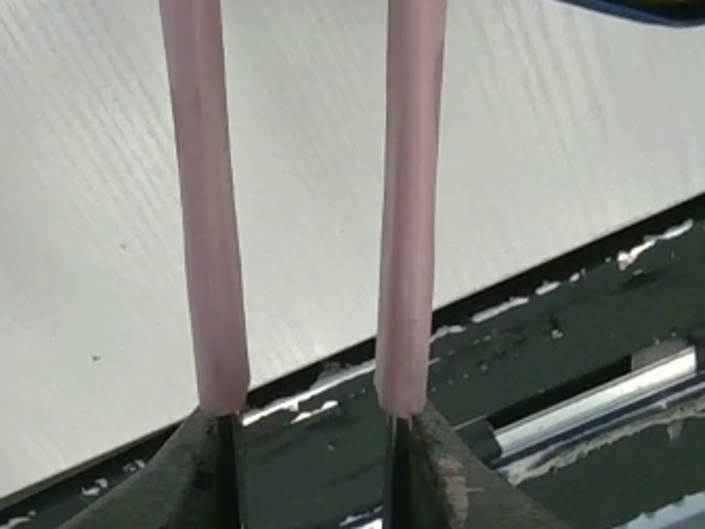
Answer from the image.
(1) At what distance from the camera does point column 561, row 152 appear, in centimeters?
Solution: About 24.8 cm.
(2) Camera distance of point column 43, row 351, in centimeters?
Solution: Maybe 25.2 cm.
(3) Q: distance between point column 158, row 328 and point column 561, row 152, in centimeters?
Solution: About 12.1 cm apart.
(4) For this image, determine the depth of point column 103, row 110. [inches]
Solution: It's about 8.6 in away.
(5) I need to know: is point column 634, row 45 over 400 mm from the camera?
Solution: no
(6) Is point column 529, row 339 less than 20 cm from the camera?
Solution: no
